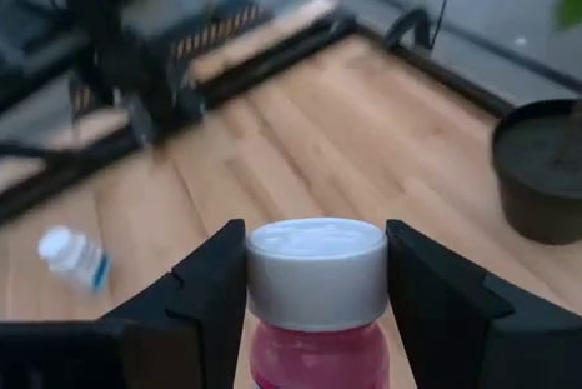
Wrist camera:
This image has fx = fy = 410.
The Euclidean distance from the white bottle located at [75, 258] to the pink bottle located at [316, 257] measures 18 inches.
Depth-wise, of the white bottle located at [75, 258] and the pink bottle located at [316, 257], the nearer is the pink bottle.
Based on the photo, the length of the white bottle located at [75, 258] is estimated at 3 inches.
